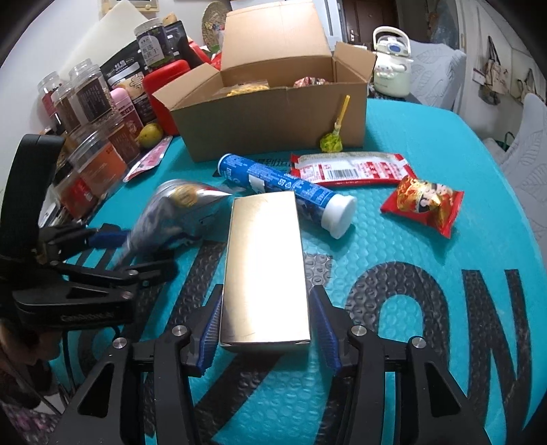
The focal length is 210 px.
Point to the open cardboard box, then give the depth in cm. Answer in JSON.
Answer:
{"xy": [274, 116], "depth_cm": 20.8}

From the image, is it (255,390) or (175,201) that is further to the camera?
(175,201)

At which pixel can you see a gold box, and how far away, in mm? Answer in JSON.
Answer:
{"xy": [265, 267], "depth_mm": 111}

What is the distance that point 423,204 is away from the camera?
130 mm

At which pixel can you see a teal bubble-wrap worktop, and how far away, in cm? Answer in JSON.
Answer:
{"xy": [427, 246], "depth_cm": 13.6}

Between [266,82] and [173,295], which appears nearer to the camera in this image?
[173,295]

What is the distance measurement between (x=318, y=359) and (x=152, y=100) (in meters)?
0.466

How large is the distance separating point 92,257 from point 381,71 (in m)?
0.645

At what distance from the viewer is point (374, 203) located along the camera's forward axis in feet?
0.566

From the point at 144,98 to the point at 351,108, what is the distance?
1.447ft

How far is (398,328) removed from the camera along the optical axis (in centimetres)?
10.8

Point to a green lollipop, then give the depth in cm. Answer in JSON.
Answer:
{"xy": [331, 142], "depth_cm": 21.1}

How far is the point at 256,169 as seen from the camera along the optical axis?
185 millimetres

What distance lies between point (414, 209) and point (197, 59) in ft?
1.661

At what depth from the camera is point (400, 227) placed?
0.501ft

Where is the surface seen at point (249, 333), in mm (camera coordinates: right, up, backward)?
(-9, -47, -91)

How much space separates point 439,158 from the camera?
0.632 ft

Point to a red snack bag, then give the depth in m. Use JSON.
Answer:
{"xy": [424, 204], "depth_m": 0.130}

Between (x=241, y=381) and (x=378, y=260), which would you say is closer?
(x=241, y=381)

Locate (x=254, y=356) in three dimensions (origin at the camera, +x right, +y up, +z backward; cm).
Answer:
(-0.9, -7.6, -11.6)

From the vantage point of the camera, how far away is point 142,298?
156 millimetres

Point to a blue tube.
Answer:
(287,188)

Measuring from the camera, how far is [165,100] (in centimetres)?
20.7
